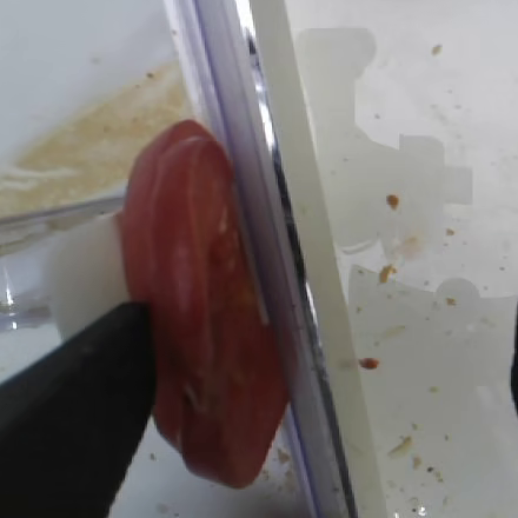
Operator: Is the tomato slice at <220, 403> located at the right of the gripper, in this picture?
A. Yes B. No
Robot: B. No
